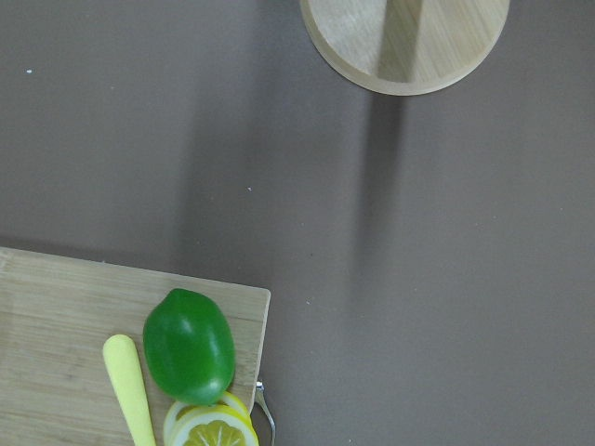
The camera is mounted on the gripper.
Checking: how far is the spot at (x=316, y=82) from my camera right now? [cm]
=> 31.4 cm
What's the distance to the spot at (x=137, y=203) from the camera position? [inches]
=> 12.3 in
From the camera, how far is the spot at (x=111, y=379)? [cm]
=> 28.5 cm
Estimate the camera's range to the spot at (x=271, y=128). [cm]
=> 31.3 cm
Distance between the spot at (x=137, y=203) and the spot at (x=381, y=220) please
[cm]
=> 17.8 cm
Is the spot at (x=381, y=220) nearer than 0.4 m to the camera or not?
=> yep
